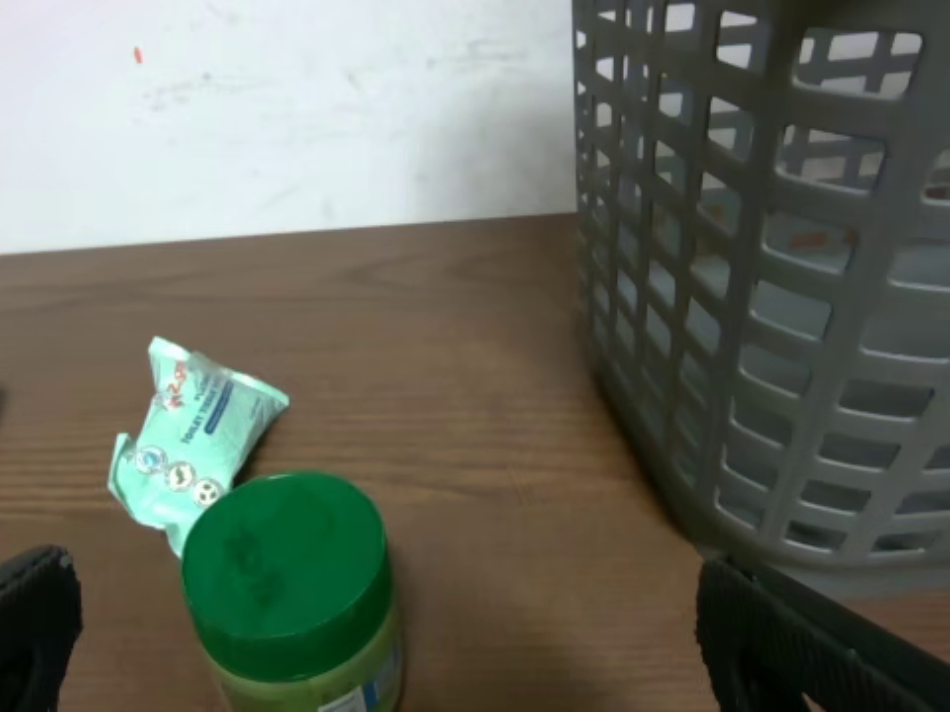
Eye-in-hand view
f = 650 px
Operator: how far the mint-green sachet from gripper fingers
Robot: The mint-green sachet is 10.2 inches away.
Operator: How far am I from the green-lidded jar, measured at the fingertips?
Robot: Approximately 4.6 inches.
